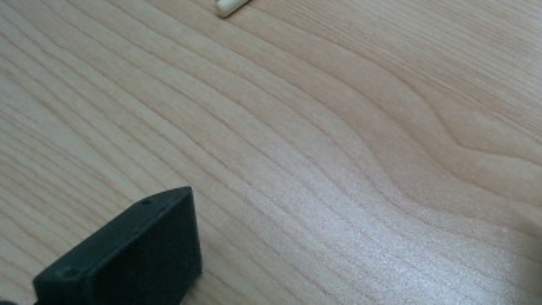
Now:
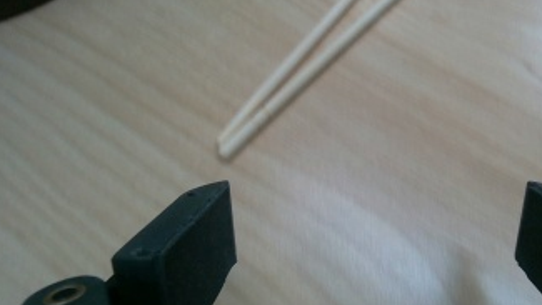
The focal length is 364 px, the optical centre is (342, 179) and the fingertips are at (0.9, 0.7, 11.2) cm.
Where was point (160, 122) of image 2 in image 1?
out of view
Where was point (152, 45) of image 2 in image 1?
out of view
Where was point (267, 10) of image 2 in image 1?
out of view
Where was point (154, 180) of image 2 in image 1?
[150, 32]
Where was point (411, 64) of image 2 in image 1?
out of view
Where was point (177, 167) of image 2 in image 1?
[175, 21]
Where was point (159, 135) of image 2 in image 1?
out of view
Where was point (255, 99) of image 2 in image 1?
out of view
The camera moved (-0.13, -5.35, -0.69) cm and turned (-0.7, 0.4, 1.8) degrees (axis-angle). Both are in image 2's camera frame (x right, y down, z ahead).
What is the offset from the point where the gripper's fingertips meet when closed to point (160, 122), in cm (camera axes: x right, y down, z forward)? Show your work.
Match in image 1: out of view, so can't triangulate
Estimated depth: about 14.9 cm
Right of the camera = (x - centre x) * depth / focal length = (160 - 342) * 14.9 / 364 = -7.5 cm
Down from the camera = (y - centre y) * depth / focal length = (122 - 179) * 14.9 / 364 = -2.3 cm
Offset = (right, down, depth) - fingertips = (-7.5, -2.3, 14.9) - (0.9, 0.7, 11.2) = (-8.4, -3.0, 3.7) cm
Would closing now pinch that exact spot? no
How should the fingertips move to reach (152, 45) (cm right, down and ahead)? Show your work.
Match in image 1: out of view, so can't triangulate
Estimated depth: about 16.8 cm
Right of the camera = (x - centre x) * depth / focal length = (152 - 342) * 16.8 / 364 = -8.8 cm
Down from the camera = (y - centre y) * depth / focal length = (45 - 179) * 16.8 / 364 = -6.2 cm
Offset = (right, down, depth) - fingertips = (-8.8, -6.2, 16.8) - (0.9, 0.7, 11.2) = (-9.7, -6.9, 5.6) cm
Would closing now pinch that exact spot? no
